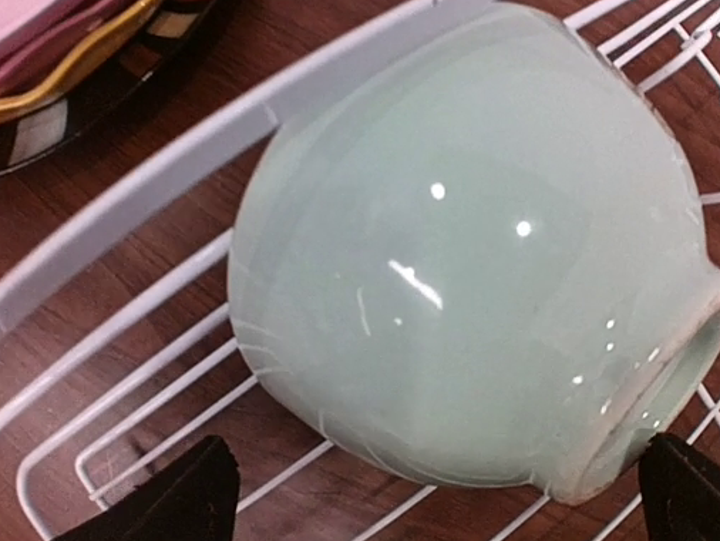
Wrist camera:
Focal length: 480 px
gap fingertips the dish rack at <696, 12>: 27.2 cm
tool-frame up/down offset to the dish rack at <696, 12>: 10.1 cm up
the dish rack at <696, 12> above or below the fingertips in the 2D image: above
